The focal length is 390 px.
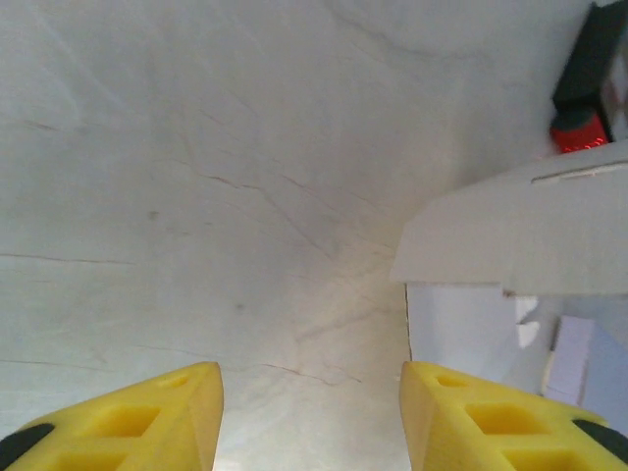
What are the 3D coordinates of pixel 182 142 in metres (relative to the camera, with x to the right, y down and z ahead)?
(-0.057, -0.042, 0.173)

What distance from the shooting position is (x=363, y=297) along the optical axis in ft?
0.797

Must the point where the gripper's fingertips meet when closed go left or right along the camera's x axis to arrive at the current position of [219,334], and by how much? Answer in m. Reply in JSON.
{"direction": "left", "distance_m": 0.044}

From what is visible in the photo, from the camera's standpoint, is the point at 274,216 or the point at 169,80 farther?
the point at 274,216

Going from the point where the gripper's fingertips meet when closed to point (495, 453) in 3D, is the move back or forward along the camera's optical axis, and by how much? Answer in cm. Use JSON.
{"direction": "back", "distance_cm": 3.8}

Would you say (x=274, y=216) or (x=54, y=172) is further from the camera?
(x=274, y=216)

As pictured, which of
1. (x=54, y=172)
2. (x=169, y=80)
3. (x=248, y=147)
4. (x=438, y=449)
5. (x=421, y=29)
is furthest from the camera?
(x=421, y=29)

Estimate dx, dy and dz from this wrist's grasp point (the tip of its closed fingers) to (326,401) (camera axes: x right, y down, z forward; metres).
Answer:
(0.010, 0.062, 0.134)

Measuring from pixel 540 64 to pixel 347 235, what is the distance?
0.313 meters

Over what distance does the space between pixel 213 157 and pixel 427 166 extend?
0.164 metres

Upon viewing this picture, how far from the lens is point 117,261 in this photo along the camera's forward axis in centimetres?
15.8

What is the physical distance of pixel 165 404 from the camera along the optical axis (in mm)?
70

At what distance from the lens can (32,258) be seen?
0.462ft

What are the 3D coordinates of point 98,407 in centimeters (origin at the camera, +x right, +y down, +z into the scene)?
(-3.8, 3.1, 6.9)

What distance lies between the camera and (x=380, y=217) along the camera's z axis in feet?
0.823

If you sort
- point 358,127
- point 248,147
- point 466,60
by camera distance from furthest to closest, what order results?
point 466,60, point 358,127, point 248,147

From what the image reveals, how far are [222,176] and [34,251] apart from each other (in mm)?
82

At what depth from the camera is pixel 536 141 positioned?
38.4 centimetres

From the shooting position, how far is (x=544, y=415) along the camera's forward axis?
0.064 metres

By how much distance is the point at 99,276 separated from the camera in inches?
6.07

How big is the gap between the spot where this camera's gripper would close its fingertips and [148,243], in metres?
0.106

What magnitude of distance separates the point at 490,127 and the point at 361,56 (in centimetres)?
15.5

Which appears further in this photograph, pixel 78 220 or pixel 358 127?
pixel 358 127

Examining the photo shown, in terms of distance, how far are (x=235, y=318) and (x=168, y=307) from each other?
3.4 centimetres

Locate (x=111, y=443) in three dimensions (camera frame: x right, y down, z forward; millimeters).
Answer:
(-30, 32, 59)

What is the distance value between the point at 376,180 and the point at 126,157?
14.9 cm

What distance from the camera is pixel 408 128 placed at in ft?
0.873
